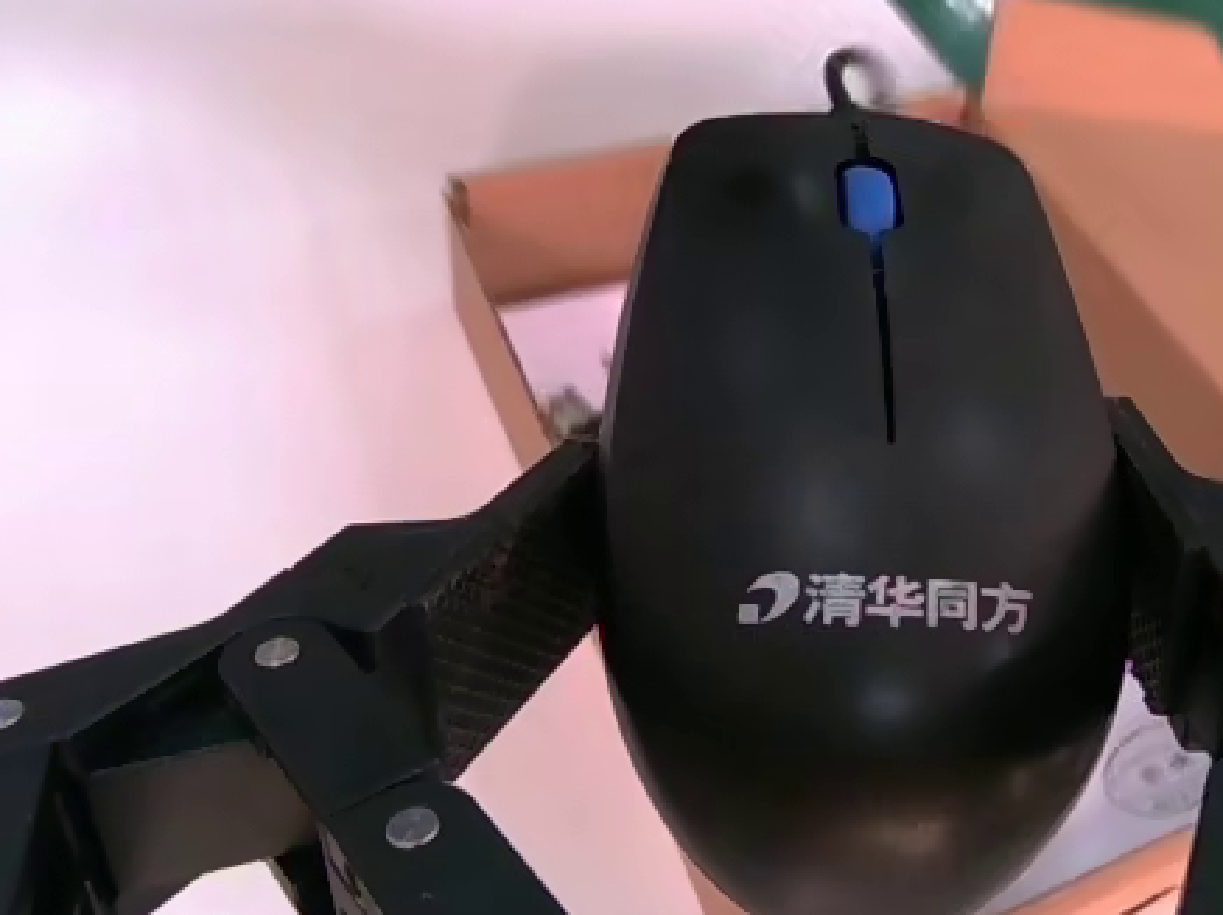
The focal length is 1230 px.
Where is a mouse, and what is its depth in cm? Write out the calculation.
Pixel: (860, 499)
Endpoints: (603, 527), (1120, 527)
Size in the image = 1120 - 603 = 517 px
Physical size ≈ 5.7 cm
Depth = focal length × physical size / size in the image = 1230 × 5.7 / 517 = 13.6 cm
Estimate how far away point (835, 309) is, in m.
0.136
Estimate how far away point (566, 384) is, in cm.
38.8
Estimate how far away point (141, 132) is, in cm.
42.7
